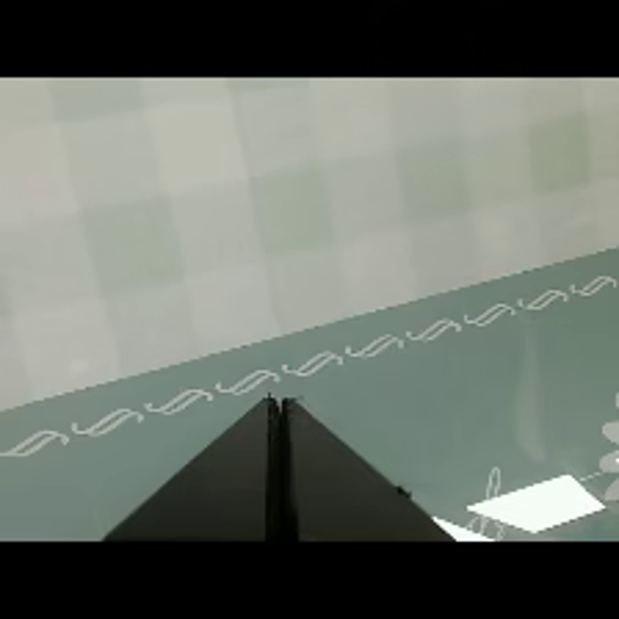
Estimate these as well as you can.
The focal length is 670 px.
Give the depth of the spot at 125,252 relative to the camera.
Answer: 0.306 m
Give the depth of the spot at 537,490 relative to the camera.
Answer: 0.392 m
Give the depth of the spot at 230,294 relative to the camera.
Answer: 0.323 m
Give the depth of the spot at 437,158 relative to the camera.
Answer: 0.346 m
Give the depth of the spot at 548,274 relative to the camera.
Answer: 0.375 m
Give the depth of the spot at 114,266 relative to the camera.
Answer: 0.305 m
